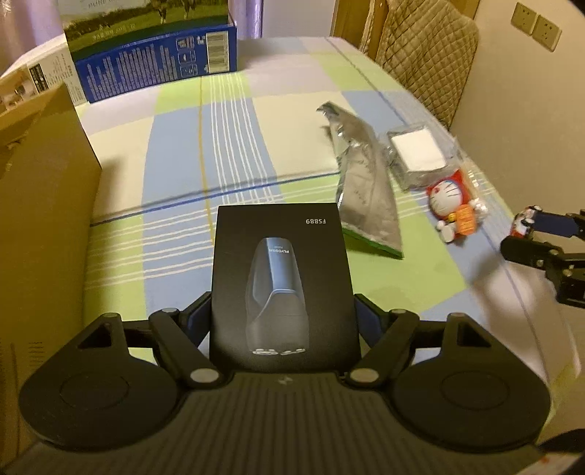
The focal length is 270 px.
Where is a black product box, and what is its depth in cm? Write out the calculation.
Location: (283, 310)
Edges: (212, 289), (351, 287)
Apparent size = √((351 − 212)² + (289 − 287)²) = 139 px
Actual size ≈ 7.5 cm
Distance = focal length × actual size ÷ apparent size = 270 × 7.5 ÷ 139 = 14.6 cm
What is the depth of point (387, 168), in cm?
28.0
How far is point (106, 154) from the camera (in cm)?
29.0
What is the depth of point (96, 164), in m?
0.259
